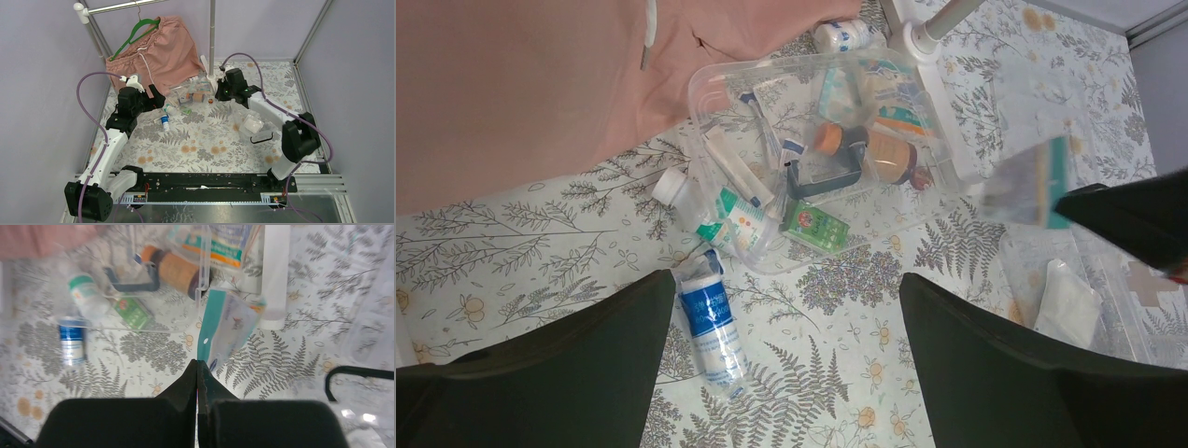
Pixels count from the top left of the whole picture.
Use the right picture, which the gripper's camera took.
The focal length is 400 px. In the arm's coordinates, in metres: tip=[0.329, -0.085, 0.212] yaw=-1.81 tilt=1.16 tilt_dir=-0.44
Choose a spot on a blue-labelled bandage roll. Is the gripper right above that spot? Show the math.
Blue-labelled bandage roll: at (710, 321)
Spot straight below the gripper: (699, 302)
Offset right in the image ≈ 0.008 m
Offset up in the image ≈ -0.013 m
Image right, in the arm's axes = (cos(yaw), sin(yaw)) = (cos(-1.81), sin(-1.81)) = (-0.237, -0.972)
Image up, in the arm's axes = (-sin(yaw), cos(yaw)) = (0.972, -0.237)
Move = offset right × image right + offset up × image up = 0.008 × (-0.237, -0.972) + (-0.013) × (0.972, -0.237) = (-0.015, -0.005) m
New position = tip + move = (0.329, -0.085) + (-0.015, -0.005) = (0.314, -0.090) m
Distance to move = √((-0.015)² + (-0.005)²) = 0.016 m
Lined up (within 0.02 m)? 0.016 < 0.02, so yes
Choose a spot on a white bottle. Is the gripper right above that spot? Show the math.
White bottle: at (723, 211)
Spot straight below the gripper: (699, 302)
Offset right in the image ≈ 0.012 m
Offset up in the image ≈ 0.070 m
Image right, in the arm's axes = (cos(yaw), sin(yaw)) = (cos(-1.81), sin(-1.81)) = (-0.237, -0.972)
Image up, in the arm's axes = (-sin(yaw), cos(yaw)) = (0.972, -0.237)
Move = offset right × image right + offset up × image up = 0.012 × (-0.237, -0.972) + 0.070 × (0.972, -0.237) = (0.065, -0.028) m
New position = tip + move = (0.329, -0.085) + (0.065, -0.028) = (0.394, -0.113) m
Distance to move = √(0.065² + (-0.028)²) = 0.071 m
Lined up (within 0.02 m)? 0.071 ≥ 0.02, so no
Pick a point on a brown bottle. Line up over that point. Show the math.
Brown bottle: at (882, 154)
Spot straight below the gripper: (699, 302)
Offset right in the image ≈ 0.161 m
Offset up in the image ≈ 0.142 m
Image right, in the arm's axes = (cos(yaw), sin(yaw)) = (cos(-1.81), sin(-1.81)) = (-0.237, -0.972)
Image up, in the arm's axes = (-sin(yaw), cos(yaw)) = (0.972, -0.237)
Move = offset right × image right + offset up × image up = 0.161 × (-0.237, -0.972) + 0.142 × (0.972, -0.237) = (0.100, -0.190) m
New position = tip + move = (0.329, -0.085) + (0.100, -0.190) = (0.429, -0.275) m
Distance to move = √(0.100² + (-0.190)²) = 0.215 m
Lined up already (within 0.02 m)? 0.215 ≥ 0.02, so no
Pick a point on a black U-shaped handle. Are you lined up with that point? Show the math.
Black U-shaped handle: at (822, 178)
Spot straight below the gripper: (699, 302)
Offset right in the image ≈ 0.103 m
Offset up in the image ≈ 0.115 m
Image right, in the arm's axes = (cos(yaw), sin(yaw)) = (cos(-1.81), sin(-1.81)) = (-0.237, -0.972)
Image up, in the arm's axes = (-sin(yaw), cos(yaw)) = (0.972, -0.237)
Move = offset right × image right + offset up × image up = 0.103 × (-0.237, -0.972) + 0.115 × (0.972, -0.237) = (0.087, -0.127) m
New position = tip + move = (0.329, -0.085) + (0.087, -0.127) = (0.416, -0.212) m
Distance to move = √(0.087² + (-0.127)²) = 0.154 m
Lined up (within 0.02 m)? 0.154 ≥ 0.02, so no
